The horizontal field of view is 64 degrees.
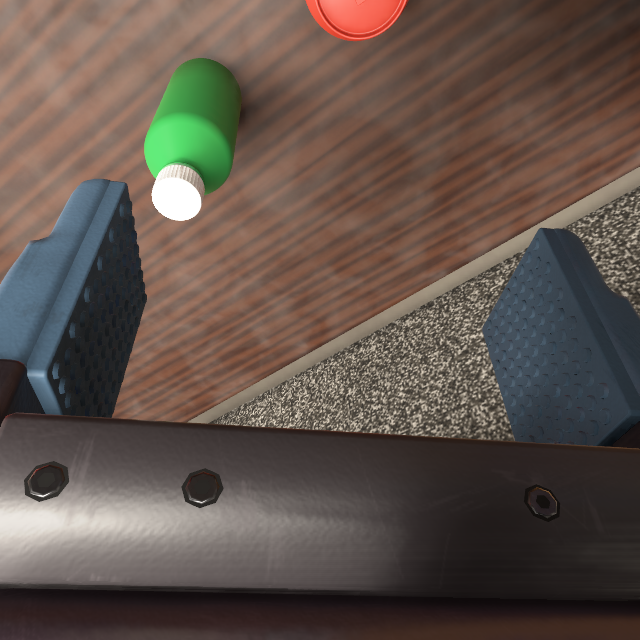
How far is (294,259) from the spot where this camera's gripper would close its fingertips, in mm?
397

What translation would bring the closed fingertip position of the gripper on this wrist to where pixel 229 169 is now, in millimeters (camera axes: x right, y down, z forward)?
(-62, -84, 201)

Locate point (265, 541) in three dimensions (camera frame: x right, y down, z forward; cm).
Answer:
(-0.6, 2.5, 5.8)

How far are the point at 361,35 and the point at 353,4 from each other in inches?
0.61

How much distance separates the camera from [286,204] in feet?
1.569

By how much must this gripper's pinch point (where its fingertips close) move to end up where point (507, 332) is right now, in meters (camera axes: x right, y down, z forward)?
(0.046, 0.017, 0.002)

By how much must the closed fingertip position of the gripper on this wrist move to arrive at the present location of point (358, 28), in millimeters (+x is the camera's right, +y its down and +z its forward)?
(18, -144, 147)

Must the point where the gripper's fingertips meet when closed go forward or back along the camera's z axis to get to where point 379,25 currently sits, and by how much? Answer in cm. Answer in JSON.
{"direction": "forward", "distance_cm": 14.7}

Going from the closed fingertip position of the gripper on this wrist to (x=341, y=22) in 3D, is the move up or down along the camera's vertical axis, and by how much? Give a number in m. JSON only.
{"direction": "up", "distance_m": 0.146}

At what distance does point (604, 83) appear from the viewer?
416 millimetres

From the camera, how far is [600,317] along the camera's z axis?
0.336ft

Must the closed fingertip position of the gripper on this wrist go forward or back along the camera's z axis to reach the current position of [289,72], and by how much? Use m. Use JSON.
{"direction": "forward", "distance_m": 0.266}

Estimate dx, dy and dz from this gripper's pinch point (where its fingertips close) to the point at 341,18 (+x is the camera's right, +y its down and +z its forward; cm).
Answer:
(0.9, -14.8, 14.3)

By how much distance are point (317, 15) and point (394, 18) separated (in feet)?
0.137

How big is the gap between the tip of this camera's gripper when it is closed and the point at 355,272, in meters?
0.412

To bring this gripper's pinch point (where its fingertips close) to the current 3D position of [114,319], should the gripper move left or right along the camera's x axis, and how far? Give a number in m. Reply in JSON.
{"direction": "left", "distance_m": 0.046}

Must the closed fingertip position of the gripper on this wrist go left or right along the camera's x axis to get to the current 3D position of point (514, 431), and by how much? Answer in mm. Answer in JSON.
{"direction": "right", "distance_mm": 45}

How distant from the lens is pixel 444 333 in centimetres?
169.3

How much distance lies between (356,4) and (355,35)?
1.5 centimetres

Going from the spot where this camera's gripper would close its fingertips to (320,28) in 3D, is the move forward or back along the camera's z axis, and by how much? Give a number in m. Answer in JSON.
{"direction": "forward", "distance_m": 0.246}
